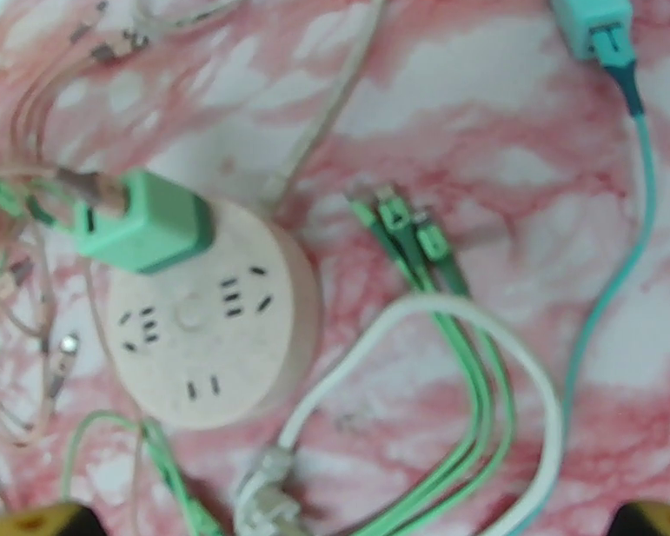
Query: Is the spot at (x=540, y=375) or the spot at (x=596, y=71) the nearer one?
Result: the spot at (x=540, y=375)
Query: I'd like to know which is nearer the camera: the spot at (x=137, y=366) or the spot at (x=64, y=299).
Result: the spot at (x=137, y=366)
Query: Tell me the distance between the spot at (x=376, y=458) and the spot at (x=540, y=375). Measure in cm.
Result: 8.0 cm
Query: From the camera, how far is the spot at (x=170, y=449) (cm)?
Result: 27.1 cm
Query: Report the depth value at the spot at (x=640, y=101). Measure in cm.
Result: 18.6 cm
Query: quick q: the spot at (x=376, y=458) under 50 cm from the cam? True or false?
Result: true
